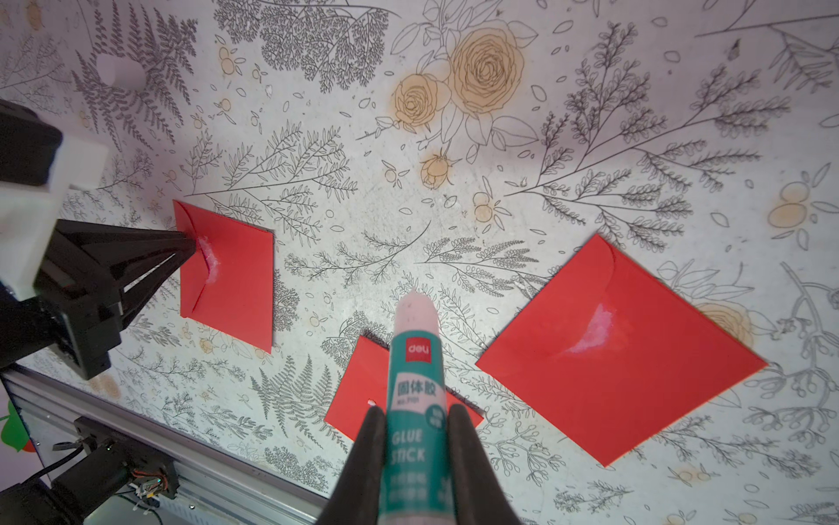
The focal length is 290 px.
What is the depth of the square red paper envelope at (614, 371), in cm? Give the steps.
Actual span ≈ 11.2 cm
Edges: (565, 434), (675, 294)
Span in pixels = √((675 − 565)² + (434 − 294)²) = 178 px
Distance from the camera = focal length × actual span ÷ span in pixels = 290 × 11.2 ÷ 178 = 18.2 cm
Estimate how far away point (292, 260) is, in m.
0.24
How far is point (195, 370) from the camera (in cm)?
33.3
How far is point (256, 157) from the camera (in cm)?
22.5
